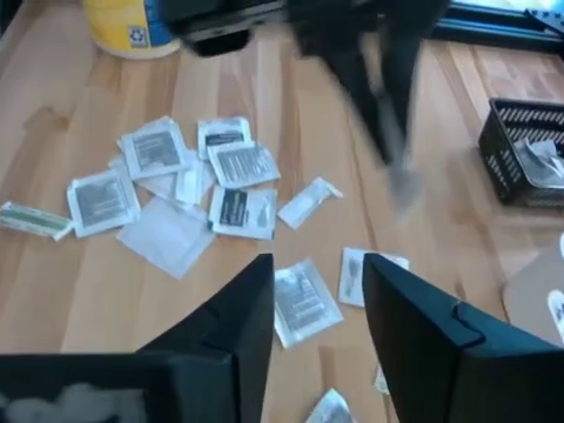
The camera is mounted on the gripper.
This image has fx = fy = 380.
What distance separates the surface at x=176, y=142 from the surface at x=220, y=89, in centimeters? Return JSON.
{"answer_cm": 9.0}
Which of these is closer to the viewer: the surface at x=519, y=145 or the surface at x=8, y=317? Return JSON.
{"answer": "surface at x=8, y=317"}
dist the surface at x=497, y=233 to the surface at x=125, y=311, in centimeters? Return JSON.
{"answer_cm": 33.1}
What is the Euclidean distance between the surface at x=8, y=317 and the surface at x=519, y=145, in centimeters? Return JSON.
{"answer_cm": 47.7}
